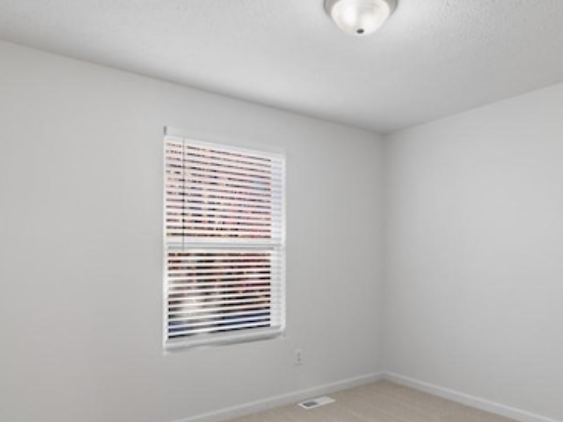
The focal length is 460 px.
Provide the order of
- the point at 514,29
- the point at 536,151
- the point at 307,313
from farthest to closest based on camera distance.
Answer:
the point at 307,313 → the point at 536,151 → the point at 514,29

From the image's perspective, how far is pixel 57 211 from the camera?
9.95 ft

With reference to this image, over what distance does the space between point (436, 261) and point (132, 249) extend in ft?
8.30

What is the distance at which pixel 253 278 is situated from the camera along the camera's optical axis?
12.5 feet

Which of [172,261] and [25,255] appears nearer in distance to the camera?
[25,255]

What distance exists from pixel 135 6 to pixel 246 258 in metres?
1.94

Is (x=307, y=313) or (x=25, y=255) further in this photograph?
(x=307, y=313)

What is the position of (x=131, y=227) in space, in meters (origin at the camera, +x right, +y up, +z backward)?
(-1.00, -0.13, -3.27)

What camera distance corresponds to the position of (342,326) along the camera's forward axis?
14.0 ft

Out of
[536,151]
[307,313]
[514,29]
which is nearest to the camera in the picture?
[514,29]

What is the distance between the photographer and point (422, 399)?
3.80 m

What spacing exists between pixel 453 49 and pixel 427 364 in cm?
271

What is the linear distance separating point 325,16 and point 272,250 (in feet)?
6.58

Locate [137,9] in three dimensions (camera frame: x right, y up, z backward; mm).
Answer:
(-702, 992, -2514)

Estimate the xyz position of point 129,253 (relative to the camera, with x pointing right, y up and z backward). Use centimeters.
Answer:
(-101, -30, -325)

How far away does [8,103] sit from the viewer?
294cm

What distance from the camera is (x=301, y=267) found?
13.2 feet

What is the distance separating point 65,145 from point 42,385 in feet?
4.83

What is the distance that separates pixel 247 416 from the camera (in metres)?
3.56

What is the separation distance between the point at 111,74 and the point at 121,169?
0.62m

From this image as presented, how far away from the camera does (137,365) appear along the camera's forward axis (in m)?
3.21

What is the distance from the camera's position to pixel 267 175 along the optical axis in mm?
3940

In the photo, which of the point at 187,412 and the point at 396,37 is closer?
the point at 396,37
